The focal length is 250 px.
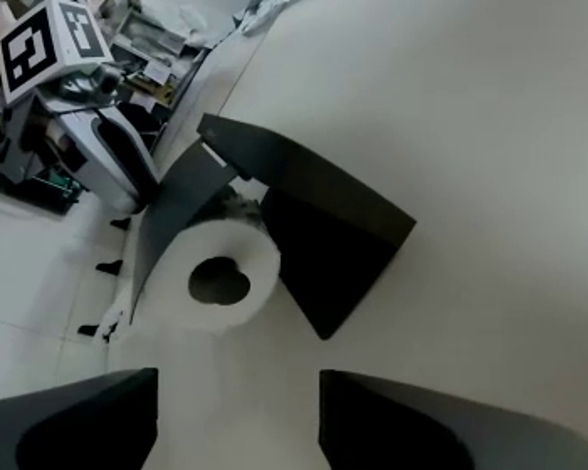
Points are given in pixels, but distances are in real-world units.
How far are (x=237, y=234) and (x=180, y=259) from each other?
0.036 metres

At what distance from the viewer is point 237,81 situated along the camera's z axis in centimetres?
64.2

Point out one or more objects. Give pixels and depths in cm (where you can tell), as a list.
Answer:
- raised cover (316,217)
- white roll (219,277): 15.3 cm

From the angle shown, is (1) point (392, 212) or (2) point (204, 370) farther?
(2) point (204, 370)

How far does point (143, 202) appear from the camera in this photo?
189mm

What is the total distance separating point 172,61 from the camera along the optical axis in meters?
2.479

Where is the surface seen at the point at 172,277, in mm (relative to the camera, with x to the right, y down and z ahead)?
(-72, 26, 136)

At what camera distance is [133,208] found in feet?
0.600

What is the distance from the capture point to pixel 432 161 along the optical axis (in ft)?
0.517

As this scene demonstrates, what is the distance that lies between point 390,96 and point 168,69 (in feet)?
11.081

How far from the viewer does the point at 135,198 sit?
0.180 m

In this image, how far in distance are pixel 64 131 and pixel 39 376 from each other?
1.198 meters

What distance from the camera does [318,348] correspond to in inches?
6.68

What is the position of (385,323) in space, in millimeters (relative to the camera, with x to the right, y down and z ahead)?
(55, 51, 144)

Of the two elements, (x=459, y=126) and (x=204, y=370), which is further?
(x=204, y=370)

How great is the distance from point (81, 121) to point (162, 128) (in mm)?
2384

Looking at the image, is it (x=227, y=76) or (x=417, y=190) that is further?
(x=227, y=76)

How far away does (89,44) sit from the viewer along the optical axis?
0.402ft
